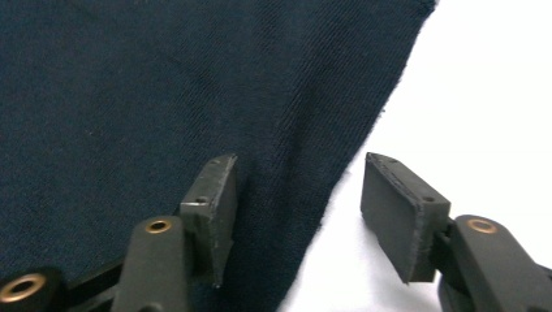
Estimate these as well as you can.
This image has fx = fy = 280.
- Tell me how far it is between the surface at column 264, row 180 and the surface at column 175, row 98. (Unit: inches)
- 2.3 inches
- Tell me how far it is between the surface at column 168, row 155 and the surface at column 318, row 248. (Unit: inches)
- 2.9 inches
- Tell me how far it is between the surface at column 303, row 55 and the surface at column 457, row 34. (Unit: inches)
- 3.1 inches
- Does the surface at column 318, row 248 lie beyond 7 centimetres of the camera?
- yes
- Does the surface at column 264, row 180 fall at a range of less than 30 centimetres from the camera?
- yes
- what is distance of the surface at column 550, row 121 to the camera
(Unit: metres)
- 0.119 metres
